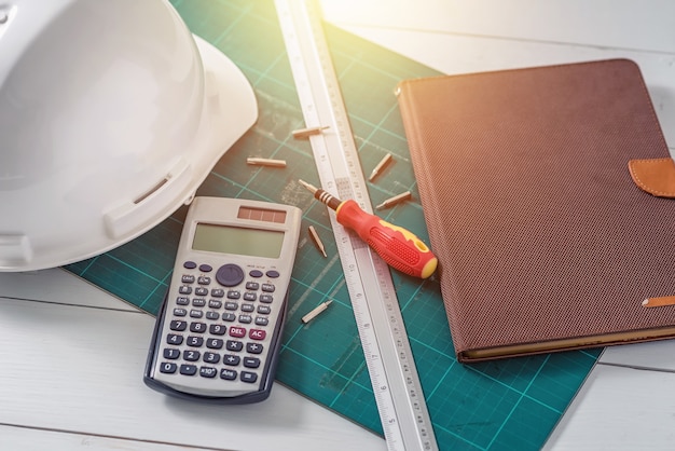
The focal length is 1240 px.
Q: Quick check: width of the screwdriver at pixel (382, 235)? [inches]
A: My estimate is 0.8 inches.
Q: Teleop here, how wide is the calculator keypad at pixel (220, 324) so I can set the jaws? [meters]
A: Approximately 0.073 meters.
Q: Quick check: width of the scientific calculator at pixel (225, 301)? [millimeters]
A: It's about 81 millimeters across.
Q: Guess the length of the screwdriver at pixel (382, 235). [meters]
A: Around 0.114 meters long.
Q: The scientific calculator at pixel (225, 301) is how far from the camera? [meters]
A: 0.845 meters, roughly.
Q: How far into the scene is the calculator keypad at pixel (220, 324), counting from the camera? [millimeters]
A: 837 millimeters or so.
